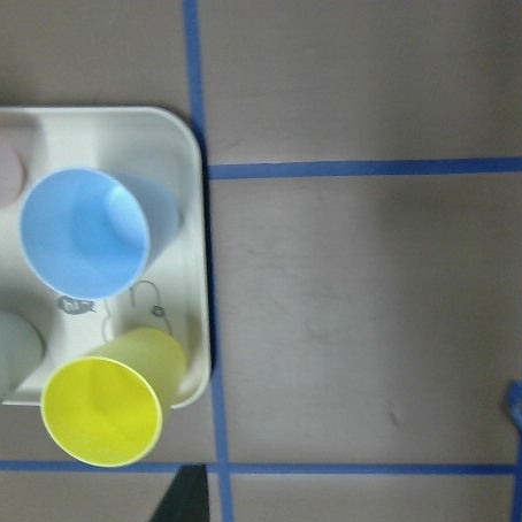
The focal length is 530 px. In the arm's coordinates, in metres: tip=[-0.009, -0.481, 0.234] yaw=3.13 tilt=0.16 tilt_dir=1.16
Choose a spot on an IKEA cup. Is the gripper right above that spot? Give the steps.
IKEA cup: pixel (106, 402)
Going straight down, the gripper lands at: (369, 276)
Gap right in the picture ≈ -0.187 m
Gap up in the picture ≈ -0.082 m
Picture right, in the arm's axes = (cos(yaw), sin(yaw)) = (cos(3.13), sin(3.13)) = (-1.000, 0.012)
Picture up, in the arm's axes = (-sin(yaw), cos(yaw)) = (-0.012, -1.000)
Move = gap right × picture right + gap up × picture up = -0.187 × (-1.000, 0.012) + (-0.082) × (-0.012, -1.000) = (0.188, 0.080) m
New position = tip + move = (-0.009, -0.481) + (0.188, 0.080) = (0.179, -0.401) m
Length of the move = √(0.188² + 0.080²) = 0.204 m
Lined up (within 0.02 m)? 0.204 ≥ 0.02, so no
